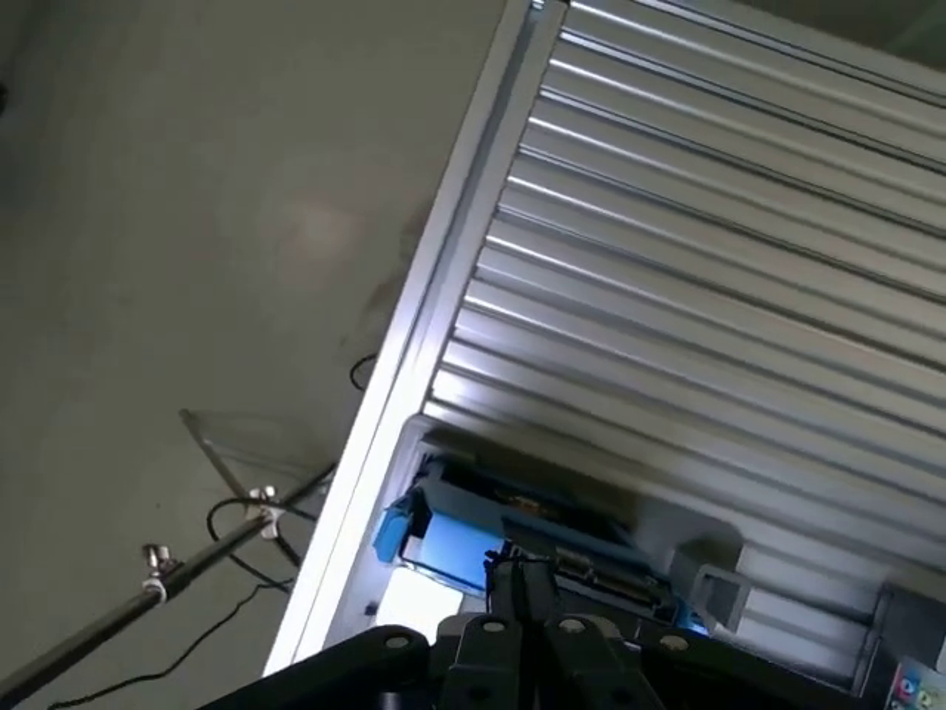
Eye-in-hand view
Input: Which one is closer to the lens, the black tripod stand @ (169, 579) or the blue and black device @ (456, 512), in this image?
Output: The blue and black device
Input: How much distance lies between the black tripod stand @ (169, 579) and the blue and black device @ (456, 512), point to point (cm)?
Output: About 45.7 centimetres
